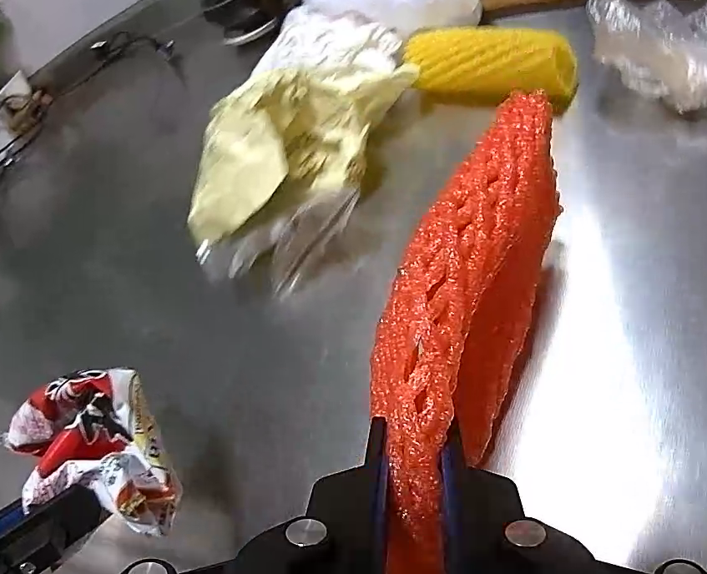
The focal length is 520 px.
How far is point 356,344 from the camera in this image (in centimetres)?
22.2

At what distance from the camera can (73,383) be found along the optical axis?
0.165 meters

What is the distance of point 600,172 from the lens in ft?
0.703

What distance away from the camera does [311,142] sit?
0.246 meters

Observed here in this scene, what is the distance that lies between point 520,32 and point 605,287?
0.449 ft

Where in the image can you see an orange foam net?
(467, 279)

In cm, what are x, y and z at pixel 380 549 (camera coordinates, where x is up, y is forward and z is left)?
(-4.2, 7.5, -0.4)

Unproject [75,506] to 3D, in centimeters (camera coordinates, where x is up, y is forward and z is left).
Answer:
(-7.5, 15.0, 10.0)

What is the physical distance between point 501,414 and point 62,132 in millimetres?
610

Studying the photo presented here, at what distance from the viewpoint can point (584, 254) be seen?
198 mm

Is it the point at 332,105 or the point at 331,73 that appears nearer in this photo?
the point at 332,105

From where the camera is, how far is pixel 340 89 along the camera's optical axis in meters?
0.233

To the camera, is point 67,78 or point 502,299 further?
point 67,78

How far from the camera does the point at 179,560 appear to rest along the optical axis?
0.204 metres

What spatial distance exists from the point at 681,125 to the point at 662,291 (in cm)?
9.8

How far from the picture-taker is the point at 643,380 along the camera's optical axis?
0.535 feet

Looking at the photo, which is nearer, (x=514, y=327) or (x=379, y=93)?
(x=514, y=327)

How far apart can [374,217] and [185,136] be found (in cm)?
21.1
